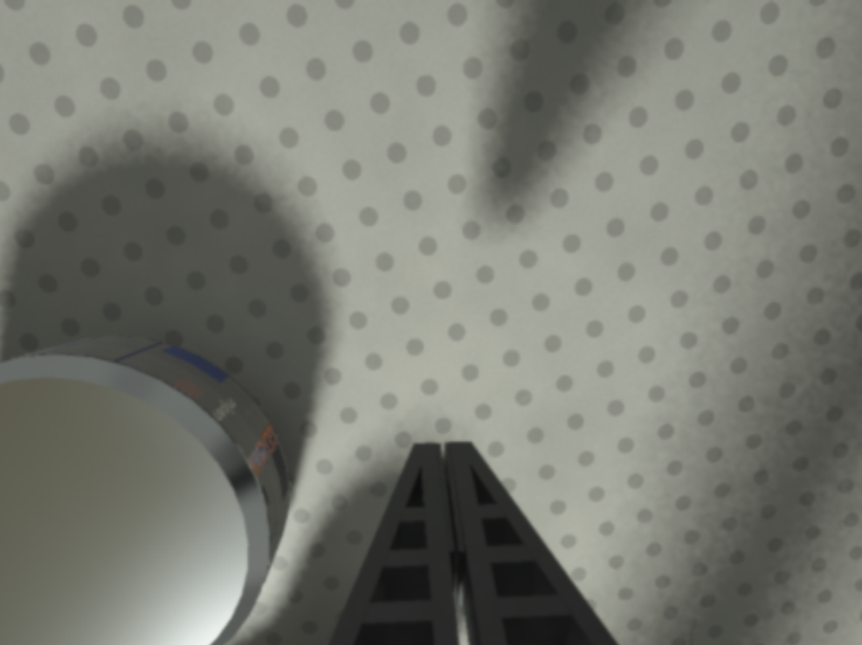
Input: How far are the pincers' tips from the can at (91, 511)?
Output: 7.8 centimeters.
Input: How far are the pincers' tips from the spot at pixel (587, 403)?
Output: 6.0 centimeters.
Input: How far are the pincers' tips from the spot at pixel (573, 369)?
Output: 5.8 centimeters.
